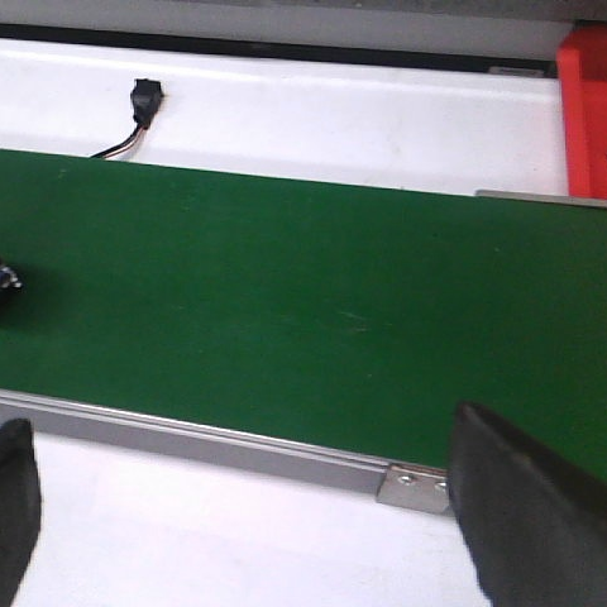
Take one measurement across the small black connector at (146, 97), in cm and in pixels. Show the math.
True size ≈ 3.9 cm
Endpoints: (146, 80), (146, 128)
Apparent size = 128 − 80 = 48 px
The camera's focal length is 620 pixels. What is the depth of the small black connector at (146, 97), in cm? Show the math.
Depth = focal length × true size / apparent size = 620 × 3.9 / 48 = 50.4 cm
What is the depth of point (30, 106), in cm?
49.5
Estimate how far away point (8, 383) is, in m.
0.303
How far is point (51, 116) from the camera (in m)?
0.488
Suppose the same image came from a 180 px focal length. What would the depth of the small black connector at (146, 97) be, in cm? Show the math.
Depth = focal length × true size / apparent size = 180 × 3.9 / 48 = 14.6 cm
